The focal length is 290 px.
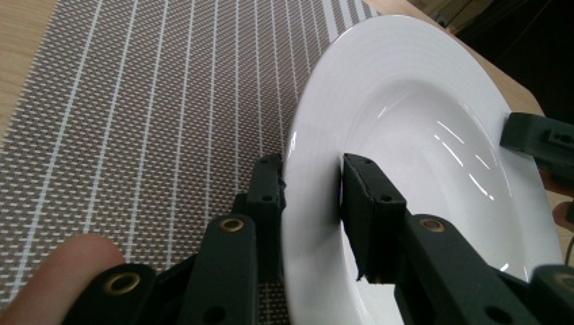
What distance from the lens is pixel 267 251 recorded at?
0.077 metres

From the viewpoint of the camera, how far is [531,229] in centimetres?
17.7

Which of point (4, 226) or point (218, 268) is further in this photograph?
point (4, 226)

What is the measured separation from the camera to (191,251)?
0.106 metres

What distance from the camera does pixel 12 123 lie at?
9.1 cm

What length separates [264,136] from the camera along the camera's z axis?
0.147 m

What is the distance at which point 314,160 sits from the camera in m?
0.092

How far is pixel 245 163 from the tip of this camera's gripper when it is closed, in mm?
36

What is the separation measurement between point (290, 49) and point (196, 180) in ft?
0.369

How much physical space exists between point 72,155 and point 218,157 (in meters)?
0.052

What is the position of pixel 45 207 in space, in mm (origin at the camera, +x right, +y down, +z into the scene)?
(-73, 14, 88)

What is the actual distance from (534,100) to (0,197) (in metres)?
0.766

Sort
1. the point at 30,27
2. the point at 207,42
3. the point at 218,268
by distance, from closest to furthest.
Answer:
1. the point at 218,268
2. the point at 30,27
3. the point at 207,42

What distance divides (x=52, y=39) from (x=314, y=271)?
0.406 feet

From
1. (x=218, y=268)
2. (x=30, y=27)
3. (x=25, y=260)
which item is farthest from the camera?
(x=30, y=27)

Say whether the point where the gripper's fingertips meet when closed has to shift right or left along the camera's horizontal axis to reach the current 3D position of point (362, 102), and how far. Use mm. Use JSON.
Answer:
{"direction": "right", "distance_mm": 20}

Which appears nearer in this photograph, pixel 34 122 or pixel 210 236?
pixel 210 236

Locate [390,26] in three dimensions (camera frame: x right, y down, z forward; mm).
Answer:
(46, -61, 132)

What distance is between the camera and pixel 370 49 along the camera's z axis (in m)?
0.120

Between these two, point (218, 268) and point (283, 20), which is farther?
point (283, 20)

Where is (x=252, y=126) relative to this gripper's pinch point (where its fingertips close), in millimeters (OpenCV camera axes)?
(-27, -25, 32)

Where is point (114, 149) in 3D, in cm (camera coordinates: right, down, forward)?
(-6.2, -0.5, 10.5)

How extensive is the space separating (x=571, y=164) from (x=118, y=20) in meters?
0.260

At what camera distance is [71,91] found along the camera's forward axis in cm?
10.4

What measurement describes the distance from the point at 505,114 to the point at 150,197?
214 millimetres

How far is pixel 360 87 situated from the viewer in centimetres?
11.3

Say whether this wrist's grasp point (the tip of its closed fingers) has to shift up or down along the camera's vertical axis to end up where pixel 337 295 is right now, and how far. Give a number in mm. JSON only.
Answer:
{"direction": "down", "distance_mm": 31}
